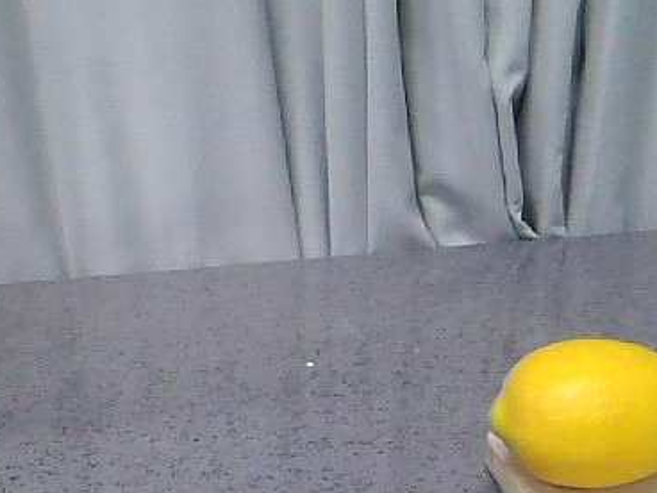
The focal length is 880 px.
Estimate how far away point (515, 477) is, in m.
0.409
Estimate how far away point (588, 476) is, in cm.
37.9
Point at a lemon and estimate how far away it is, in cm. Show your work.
Pixel: (595, 413)
Edges: (595, 338), (595, 486)
Apparent size = 486 − 338 = 148 px
Real size ≈ 6.4 cm
Depth = focal length × real size ÷ apparent size = 880 × 6.4 ÷ 148 = 38.1 cm
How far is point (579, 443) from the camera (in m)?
0.369
